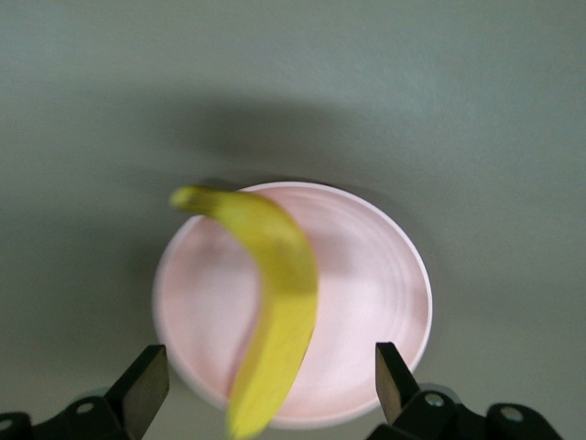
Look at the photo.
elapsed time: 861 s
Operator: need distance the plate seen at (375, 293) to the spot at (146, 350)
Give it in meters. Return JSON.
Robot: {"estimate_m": 0.173}
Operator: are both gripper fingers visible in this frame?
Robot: Yes, both gripper fingers show at the bottom of the frame.
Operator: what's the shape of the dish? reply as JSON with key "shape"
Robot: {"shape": "round"}
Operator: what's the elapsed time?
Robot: The elapsed time is 861 s.
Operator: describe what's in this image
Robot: A yellow banana lies over a round pale pink plate on a plain grey-green surface, with two dark gripper fingers at the bottom edge.
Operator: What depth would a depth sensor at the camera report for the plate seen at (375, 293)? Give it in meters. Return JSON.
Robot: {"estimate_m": 0.266}
